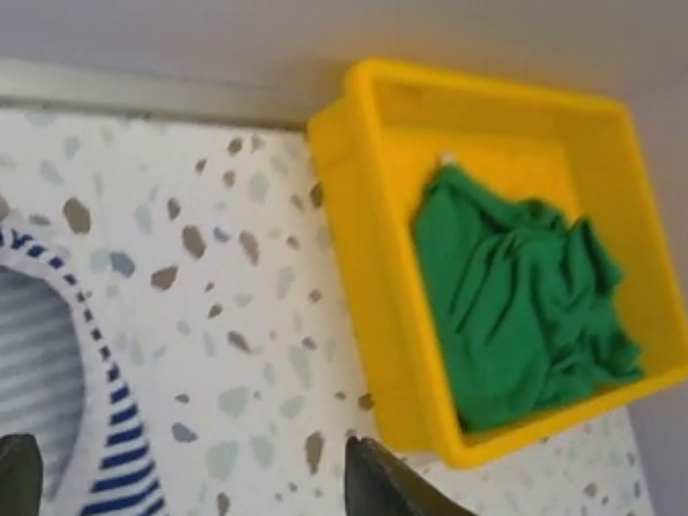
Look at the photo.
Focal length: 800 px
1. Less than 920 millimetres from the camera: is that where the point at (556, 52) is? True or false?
True
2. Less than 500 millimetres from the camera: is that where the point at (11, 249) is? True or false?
True
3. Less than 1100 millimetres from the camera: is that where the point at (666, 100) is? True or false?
True
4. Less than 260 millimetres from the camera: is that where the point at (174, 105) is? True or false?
False
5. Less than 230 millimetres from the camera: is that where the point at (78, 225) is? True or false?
False
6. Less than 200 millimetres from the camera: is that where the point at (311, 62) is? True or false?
False
